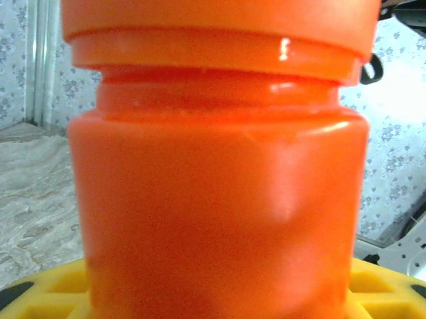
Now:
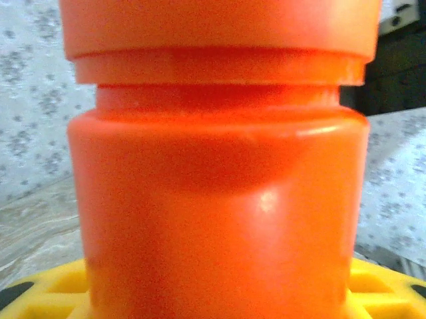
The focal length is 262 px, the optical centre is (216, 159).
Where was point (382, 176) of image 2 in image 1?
hidden
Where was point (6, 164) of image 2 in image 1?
out of view
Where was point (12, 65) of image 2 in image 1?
out of view
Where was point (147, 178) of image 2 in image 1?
moved
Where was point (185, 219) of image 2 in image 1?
moved
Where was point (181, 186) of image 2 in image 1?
moved
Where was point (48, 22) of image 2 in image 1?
out of view
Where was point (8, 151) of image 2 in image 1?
out of view
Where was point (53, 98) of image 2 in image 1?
out of view
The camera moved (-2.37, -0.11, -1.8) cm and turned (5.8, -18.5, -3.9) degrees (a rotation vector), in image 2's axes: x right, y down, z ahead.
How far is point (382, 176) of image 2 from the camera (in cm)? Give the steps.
In image 1: hidden, so can't triangulate
Depth by eye ≈ 58.2 cm
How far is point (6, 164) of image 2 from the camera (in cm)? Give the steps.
In image 1: out of view, so can't triangulate
Depth by eye ≈ 44.0 cm
